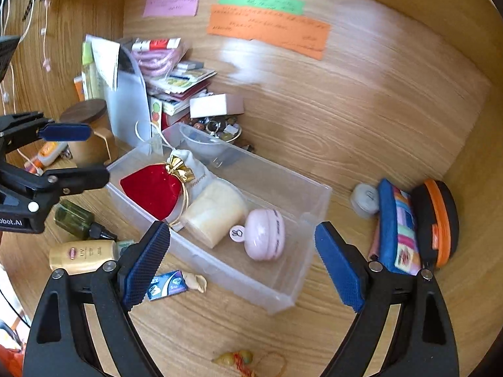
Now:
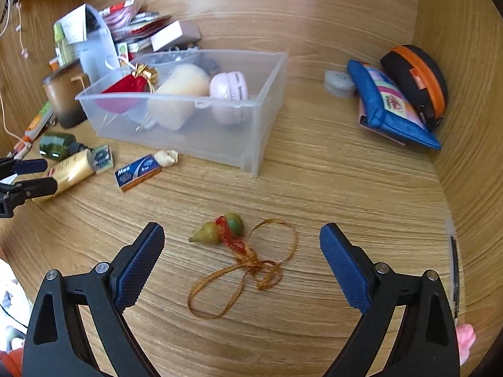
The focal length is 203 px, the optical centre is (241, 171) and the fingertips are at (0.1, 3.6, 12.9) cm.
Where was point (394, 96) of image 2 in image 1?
[408, 247]
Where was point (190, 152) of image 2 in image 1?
[217, 281]
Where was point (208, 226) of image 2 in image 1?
[227, 356]
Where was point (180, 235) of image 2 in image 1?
[202, 353]
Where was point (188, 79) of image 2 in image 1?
[229, 208]
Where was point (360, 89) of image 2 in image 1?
[382, 227]
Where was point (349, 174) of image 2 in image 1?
[345, 317]
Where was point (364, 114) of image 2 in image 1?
[376, 254]
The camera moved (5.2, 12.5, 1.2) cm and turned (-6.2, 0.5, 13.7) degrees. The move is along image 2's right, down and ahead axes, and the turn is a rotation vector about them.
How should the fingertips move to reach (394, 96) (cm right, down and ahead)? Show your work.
In image 1: (408, 247)
Lens distortion: too large to triangulate
Depth by eye: about 19.5 cm
Right of the camera: about 20.0 cm
Down from the camera: about -9.8 cm
Offset = (right, down, depth) - fingertips = (20.0, -9.8, 19.5) - (0.1, 3.6, 12.9) = (19.9, -13.4, 6.6) cm
Between the fingers? no
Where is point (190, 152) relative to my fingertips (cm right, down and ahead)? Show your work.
In image 1: (217, 281)
Lens distortion: too large to triangulate
Depth by eye: about 20.6 cm
Right of the camera = (x - centre x) * depth / focal length = (190 - 241) * 20.6 / 203 = -5.2 cm
Down from the camera = (y - centre y) * depth / focal length = (152 - 171) * 20.6 / 203 = -1.9 cm
Offset = (right, down, depth) - fingertips = (-5.2, -1.9, 20.6) - (0.1, 3.6, 12.9) = (-5.3, -5.5, 7.7) cm
Between the fingers? no
